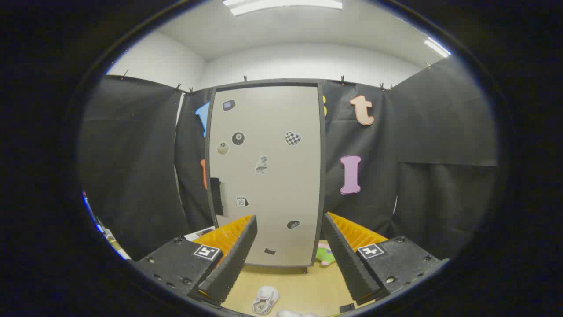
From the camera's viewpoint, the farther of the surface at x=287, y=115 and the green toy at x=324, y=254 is the green toy at x=324, y=254.
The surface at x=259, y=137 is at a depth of 43.4 cm.
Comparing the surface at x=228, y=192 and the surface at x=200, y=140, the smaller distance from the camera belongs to the surface at x=228, y=192.
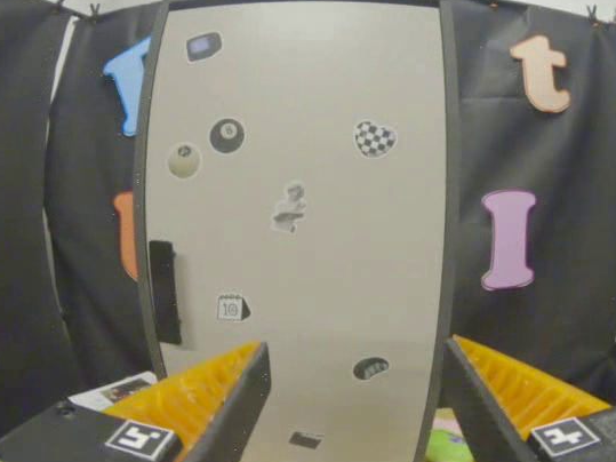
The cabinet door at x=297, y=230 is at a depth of 42.6 cm.
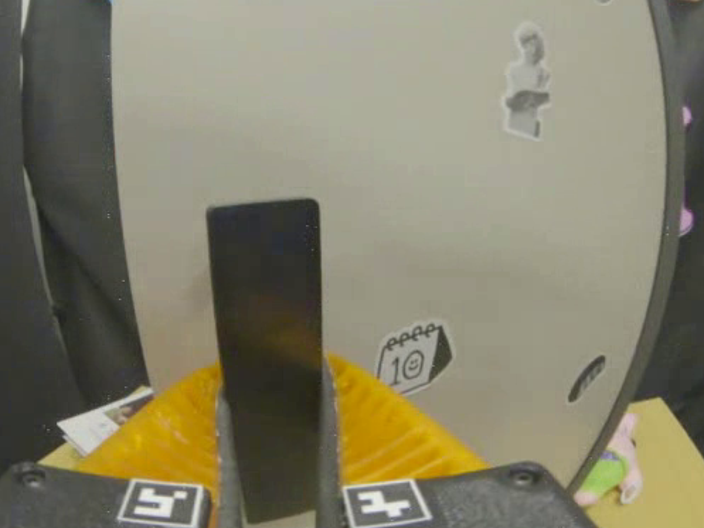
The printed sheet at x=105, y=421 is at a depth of 65.5 cm.
